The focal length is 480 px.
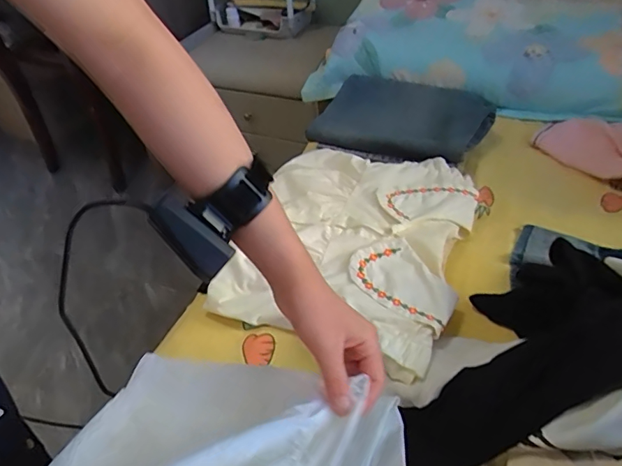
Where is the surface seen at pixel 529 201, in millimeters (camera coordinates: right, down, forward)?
(338, -48, 731)

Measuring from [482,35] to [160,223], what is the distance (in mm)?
788

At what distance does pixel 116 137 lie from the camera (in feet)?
4.83

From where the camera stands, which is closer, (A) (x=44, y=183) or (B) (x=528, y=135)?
(B) (x=528, y=135)

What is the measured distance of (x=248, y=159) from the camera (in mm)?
367

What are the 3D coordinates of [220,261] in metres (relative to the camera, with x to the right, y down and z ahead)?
(-0.069, 0.022, 0.367)

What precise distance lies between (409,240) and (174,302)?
0.82 metres

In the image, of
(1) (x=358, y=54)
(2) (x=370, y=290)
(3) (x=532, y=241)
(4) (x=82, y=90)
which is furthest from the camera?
(4) (x=82, y=90)

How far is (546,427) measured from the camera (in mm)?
397

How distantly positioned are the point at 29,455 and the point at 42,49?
118.1 cm

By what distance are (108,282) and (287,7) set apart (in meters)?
0.89

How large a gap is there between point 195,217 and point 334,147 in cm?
47.6

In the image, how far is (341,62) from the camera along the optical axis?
992 millimetres

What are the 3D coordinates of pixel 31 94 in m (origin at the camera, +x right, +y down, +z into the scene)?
(-0.894, -0.443, 1.539)

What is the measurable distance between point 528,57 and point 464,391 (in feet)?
2.20

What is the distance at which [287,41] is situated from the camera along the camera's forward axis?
132.8 centimetres

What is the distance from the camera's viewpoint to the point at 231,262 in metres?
0.61

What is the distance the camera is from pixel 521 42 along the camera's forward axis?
0.88 meters

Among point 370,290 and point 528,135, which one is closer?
point 370,290

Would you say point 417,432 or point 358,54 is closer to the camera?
point 417,432

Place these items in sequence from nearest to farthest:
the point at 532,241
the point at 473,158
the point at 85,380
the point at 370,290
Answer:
the point at 370,290
the point at 532,241
the point at 473,158
the point at 85,380

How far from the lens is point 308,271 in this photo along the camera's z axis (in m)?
0.39

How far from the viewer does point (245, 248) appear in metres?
0.40
